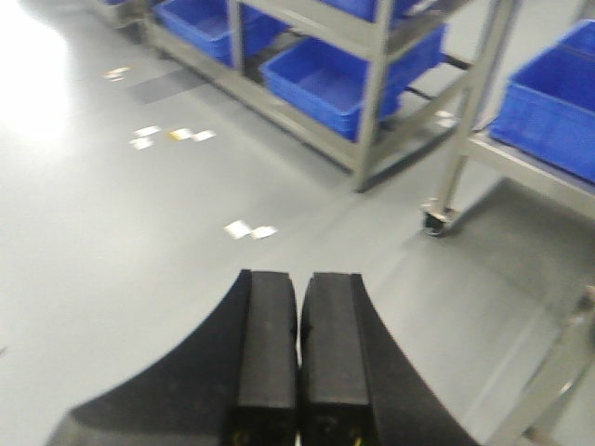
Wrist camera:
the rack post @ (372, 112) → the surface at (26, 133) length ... 4 feet.
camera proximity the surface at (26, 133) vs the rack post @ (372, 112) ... The rack post @ (372, 112).
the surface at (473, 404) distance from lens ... 3 feet.
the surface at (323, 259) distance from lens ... 4 feet.
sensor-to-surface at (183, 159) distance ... 6 feet.
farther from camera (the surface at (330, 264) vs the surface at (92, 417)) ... The surface at (330, 264).
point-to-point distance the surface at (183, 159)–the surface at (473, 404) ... 4 feet.
